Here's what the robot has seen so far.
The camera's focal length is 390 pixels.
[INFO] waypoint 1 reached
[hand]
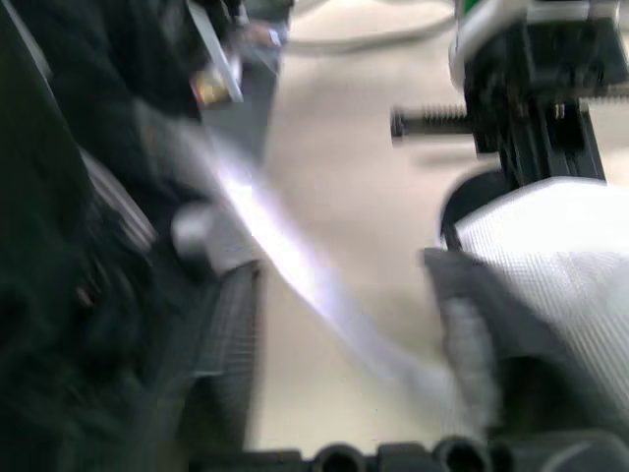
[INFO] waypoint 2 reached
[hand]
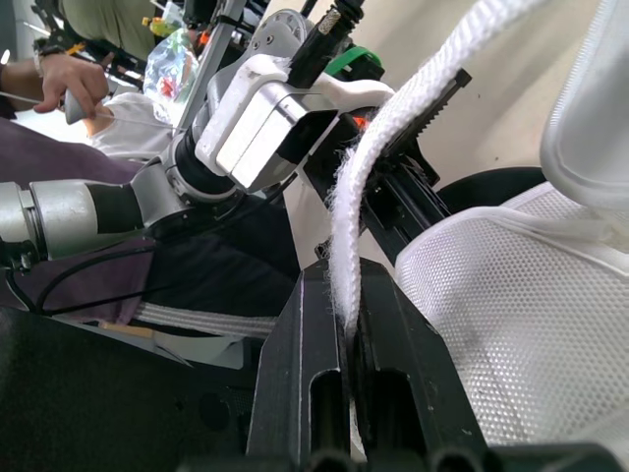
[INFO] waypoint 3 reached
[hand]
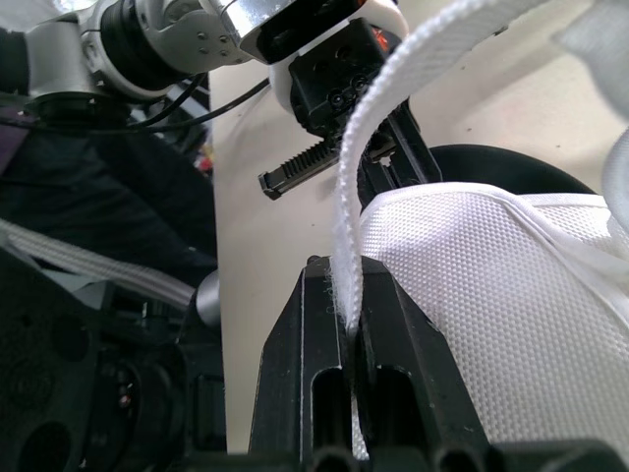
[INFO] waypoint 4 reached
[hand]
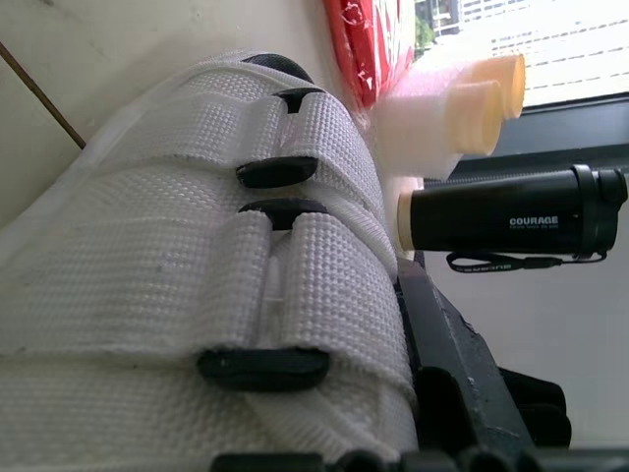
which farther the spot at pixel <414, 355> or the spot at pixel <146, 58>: spot at pixel <146, 58>
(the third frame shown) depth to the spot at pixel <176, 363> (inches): 12.7
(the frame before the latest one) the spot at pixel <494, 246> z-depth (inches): 4.1
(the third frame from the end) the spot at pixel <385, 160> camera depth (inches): 6.3
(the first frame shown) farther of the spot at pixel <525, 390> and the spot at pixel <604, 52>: spot at pixel <604, 52>
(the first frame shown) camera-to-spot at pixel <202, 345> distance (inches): 2.7
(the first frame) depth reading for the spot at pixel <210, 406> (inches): 2.5
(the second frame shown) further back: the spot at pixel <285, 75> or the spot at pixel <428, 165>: spot at pixel <428, 165>
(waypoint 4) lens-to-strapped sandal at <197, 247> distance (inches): 2.5
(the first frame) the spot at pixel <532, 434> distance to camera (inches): 2.6
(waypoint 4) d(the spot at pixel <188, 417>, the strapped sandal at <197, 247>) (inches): 1.1
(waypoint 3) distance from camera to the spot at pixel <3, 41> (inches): 9.1
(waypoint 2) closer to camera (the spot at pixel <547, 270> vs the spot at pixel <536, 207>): spot at pixel <547, 270>
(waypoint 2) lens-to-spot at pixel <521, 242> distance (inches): 4.7
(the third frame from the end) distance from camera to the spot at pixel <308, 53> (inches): 5.0
